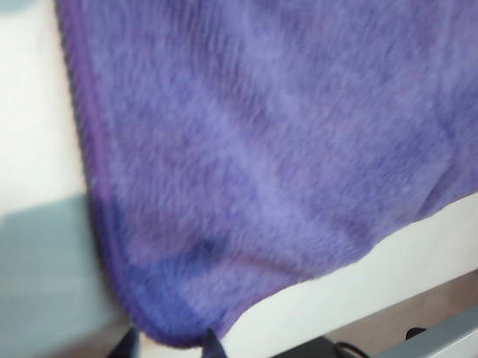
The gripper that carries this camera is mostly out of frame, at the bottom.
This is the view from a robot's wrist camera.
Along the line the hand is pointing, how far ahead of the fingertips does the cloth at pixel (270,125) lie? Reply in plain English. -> The cloth at pixel (270,125) lies ahead of the gripper tips, along the gripper axis, by 0.054 metres.
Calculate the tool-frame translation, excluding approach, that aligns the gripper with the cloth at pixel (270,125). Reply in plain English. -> To center the cloth at pixel (270,125) on the tool axis, the gripper moves 0.028 metres to the right and 0.036 metres up.
